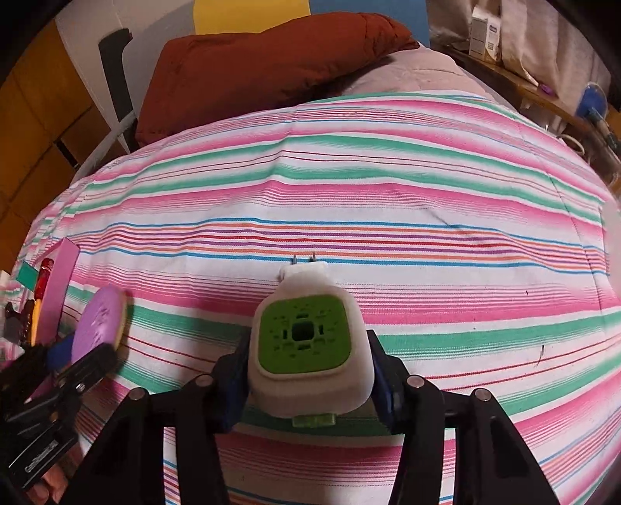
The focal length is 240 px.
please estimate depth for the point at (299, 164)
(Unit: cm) About 19.5 cm.
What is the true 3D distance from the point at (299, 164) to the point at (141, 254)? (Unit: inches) About 6.4 in.
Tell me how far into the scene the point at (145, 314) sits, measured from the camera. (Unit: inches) About 5.7 in.
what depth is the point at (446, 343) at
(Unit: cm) About 11.7 cm.
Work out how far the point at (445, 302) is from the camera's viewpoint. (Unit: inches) About 5.0 in.
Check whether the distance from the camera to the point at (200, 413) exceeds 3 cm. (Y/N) Y.
